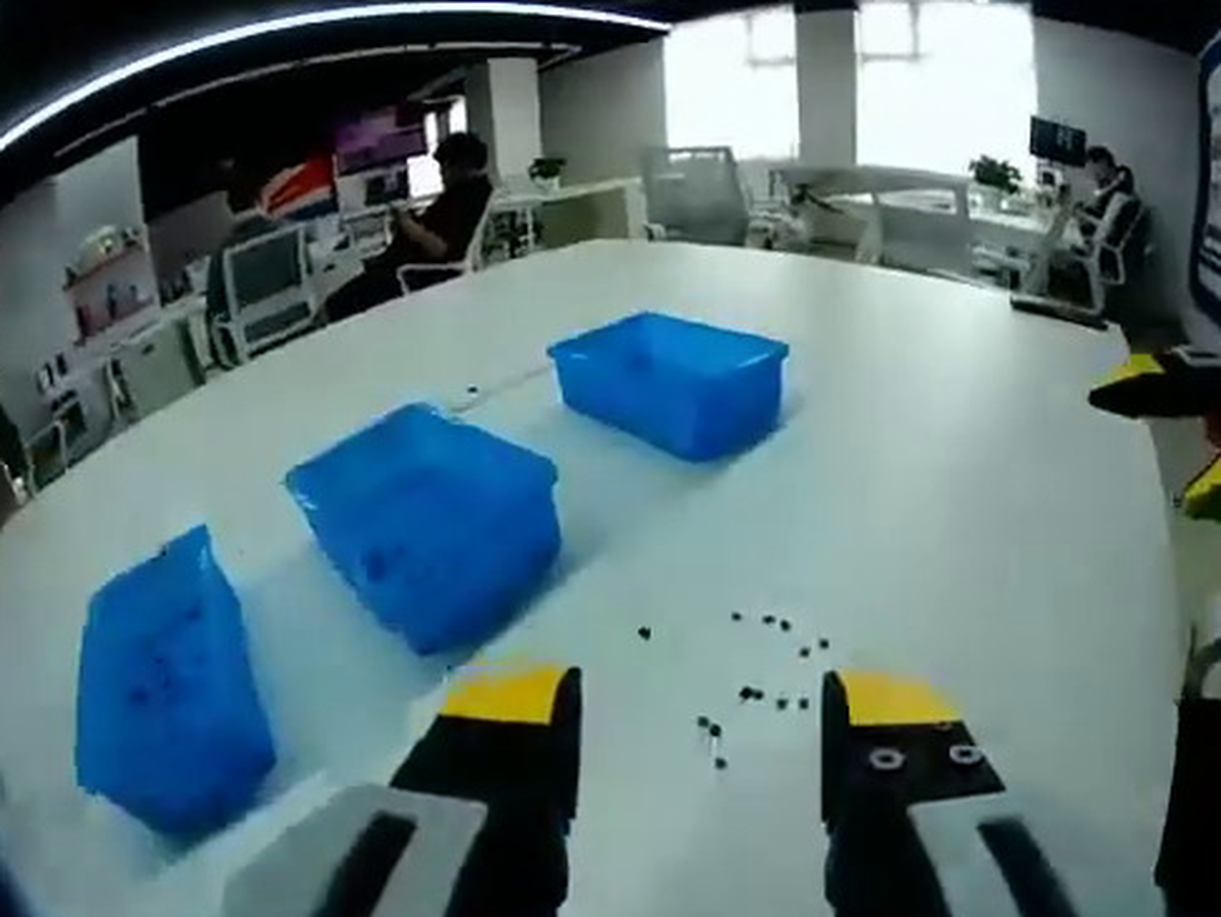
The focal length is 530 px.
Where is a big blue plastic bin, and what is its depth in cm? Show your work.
Location: (611, 383)
Edge pixels: (554, 359), (777, 410)
Size in the image = sqrt((777 - 554)^2 + (410 - 359)^2) = 229 px
Real size: about 18.2 cm
Distance = focal length * real size / size in the image = 530 * 18.2 / 229 = 42.1 cm
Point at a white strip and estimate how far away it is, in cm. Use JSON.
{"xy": [478, 8], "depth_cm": 272.1}
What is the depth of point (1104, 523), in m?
0.271
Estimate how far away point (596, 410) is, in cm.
41.9
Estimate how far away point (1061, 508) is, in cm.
29.0
